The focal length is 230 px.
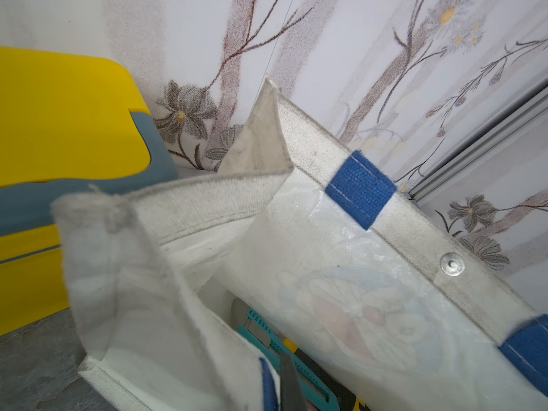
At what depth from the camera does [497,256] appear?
0.568 meters

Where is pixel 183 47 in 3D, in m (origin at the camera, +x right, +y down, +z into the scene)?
(-0.109, -0.177, 0.271)

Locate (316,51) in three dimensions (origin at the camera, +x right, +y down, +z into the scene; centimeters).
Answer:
(6.1, -20.8, 33.1)

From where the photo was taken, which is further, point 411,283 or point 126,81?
point 126,81

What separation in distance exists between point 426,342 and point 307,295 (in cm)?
9.3

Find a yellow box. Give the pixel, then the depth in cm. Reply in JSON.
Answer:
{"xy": [25, 116], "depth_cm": 15.0}

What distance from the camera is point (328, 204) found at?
0.519 feet

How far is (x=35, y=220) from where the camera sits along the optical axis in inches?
5.02

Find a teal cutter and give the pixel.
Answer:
(277,341)

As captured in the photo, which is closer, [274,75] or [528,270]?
[274,75]

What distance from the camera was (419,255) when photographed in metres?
0.149

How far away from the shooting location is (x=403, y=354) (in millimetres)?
192

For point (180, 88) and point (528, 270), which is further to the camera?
point (528, 270)

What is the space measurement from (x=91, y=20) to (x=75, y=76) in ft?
0.284

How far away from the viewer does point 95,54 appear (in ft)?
0.813

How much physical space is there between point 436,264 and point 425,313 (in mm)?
38

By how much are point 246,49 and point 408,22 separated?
0.244m

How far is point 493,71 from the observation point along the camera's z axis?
472mm

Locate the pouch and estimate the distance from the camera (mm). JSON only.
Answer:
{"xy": [326, 266], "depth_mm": 185}

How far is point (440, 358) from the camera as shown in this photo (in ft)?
0.587
